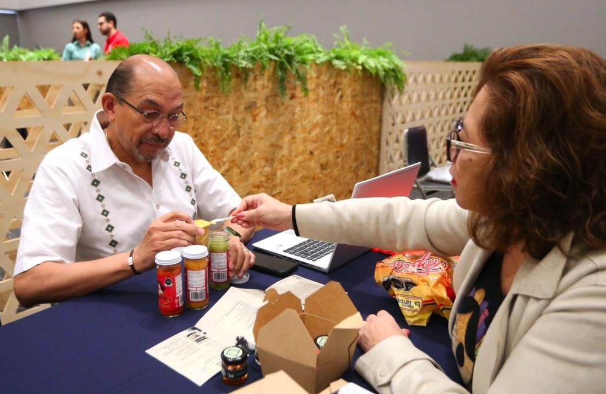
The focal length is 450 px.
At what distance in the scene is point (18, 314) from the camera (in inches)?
105

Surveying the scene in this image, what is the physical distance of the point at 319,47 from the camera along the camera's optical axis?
13.2 ft

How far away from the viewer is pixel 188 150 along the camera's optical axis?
2.11m

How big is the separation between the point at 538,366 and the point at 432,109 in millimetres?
5156

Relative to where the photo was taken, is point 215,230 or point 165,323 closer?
point 165,323

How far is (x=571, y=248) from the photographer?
895 millimetres

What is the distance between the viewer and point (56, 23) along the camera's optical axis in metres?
12.1

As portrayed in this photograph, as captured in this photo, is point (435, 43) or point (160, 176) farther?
point (435, 43)

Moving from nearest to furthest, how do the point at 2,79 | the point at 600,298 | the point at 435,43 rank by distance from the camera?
the point at 600,298 < the point at 2,79 < the point at 435,43

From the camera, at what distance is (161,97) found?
1.69 meters

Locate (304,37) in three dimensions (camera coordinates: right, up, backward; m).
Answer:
(0.01, 1.37, -3.93)

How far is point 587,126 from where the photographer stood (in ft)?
2.75

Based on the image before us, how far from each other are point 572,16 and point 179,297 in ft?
21.1

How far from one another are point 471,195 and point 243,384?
0.67 metres

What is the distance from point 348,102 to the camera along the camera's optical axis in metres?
4.44

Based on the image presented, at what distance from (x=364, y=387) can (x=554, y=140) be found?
0.66 metres

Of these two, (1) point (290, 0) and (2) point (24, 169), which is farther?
(1) point (290, 0)

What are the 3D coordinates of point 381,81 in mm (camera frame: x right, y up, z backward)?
(806, 1198, -4750)

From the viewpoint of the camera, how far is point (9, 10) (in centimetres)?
1276

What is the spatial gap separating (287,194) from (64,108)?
6.64ft

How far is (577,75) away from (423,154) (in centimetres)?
364

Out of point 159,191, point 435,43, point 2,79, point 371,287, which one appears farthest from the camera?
point 435,43

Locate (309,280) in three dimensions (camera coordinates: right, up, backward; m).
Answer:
(0.02, -0.29, -1.57)
